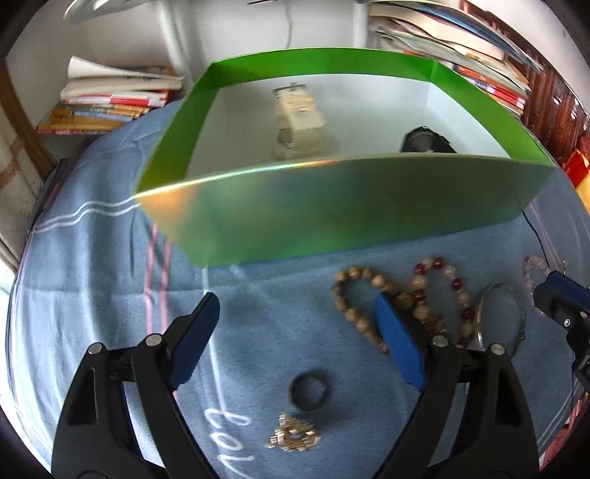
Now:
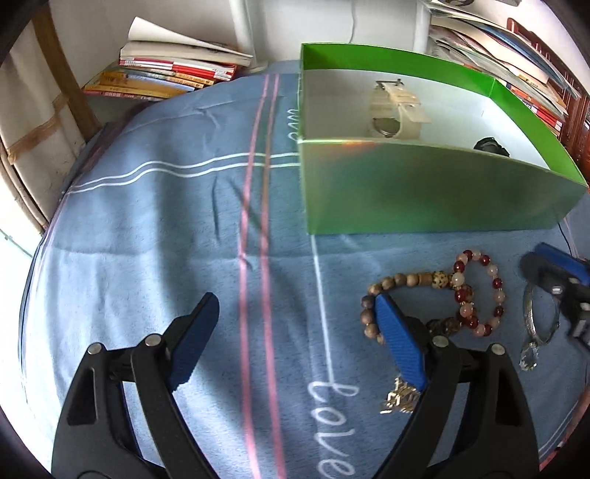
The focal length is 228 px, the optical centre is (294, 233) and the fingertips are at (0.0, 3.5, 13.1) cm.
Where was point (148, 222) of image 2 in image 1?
[84, 262]
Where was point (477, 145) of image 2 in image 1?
[406, 138]
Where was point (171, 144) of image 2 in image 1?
[107, 181]
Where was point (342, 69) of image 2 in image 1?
[256, 80]
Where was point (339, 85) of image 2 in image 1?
[252, 98]
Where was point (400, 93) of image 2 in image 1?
[294, 98]
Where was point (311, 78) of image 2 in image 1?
[223, 96]
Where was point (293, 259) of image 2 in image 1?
[187, 293]
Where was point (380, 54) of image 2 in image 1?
[294, 57]
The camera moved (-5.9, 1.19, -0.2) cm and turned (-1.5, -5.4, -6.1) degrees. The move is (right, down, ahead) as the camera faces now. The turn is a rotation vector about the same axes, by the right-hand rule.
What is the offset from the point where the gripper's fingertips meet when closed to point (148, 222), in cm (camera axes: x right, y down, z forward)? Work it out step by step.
Match in image 1: (84, 262)
Lens distortion: too large to triangulate
Depth by eye ~ 16.2 cm
Right of the camera ~ -12.3 cm
Down from the camera ~ -0.9 cm
Offset = (right, down, depth) - fingertips = (-12.3, -0.9, 16.2) - (0.0, 3.5, 13.1) = (-12.3, -4.4, 3.1) cm
Between the fingers? no
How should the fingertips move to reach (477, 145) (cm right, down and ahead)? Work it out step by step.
Match in image 1: (406, 138)
Lens distortion: too large to triangulate
Depth by eye ~ 15.2 cm
Right of the camera ~ 17.6 cm
Down from the camera ~ -8.5 cm
Offset = (right, down, depth) - fingertips = (17.6, -8.5, 15.2) - (0.0, 3.5, 13.1) = (17.6, -12.0, 2.1) cm
Between the fingers? no
